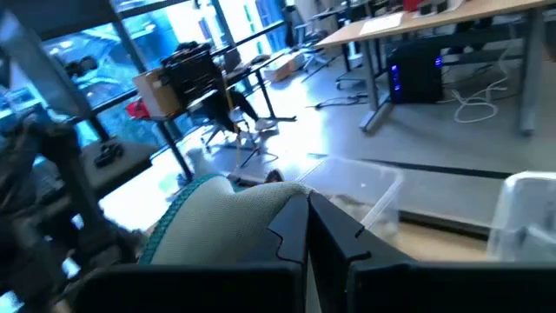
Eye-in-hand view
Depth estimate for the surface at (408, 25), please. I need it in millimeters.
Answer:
I'd estimate 2084 millimeters.
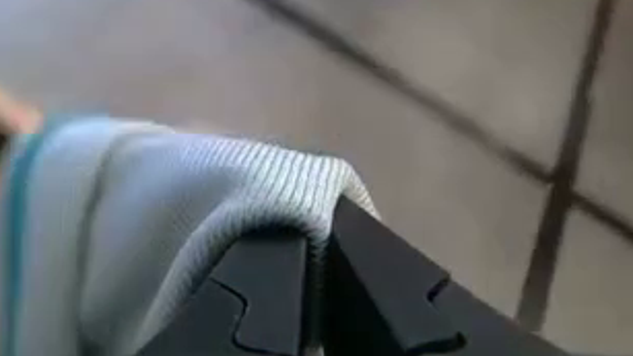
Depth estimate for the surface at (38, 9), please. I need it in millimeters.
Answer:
I'd estimate 1633 millimeters.
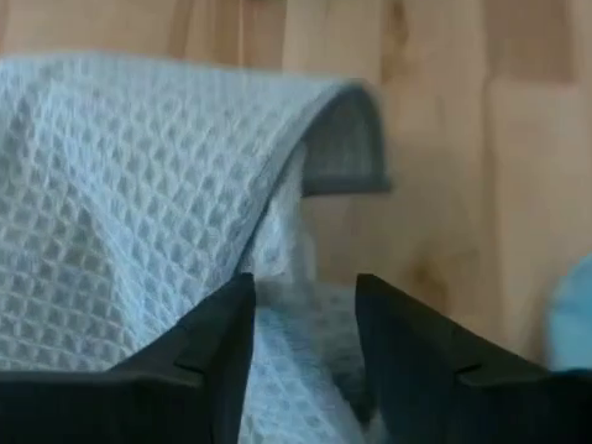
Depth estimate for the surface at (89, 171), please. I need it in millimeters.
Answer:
I'd estimate 126 millimeters.
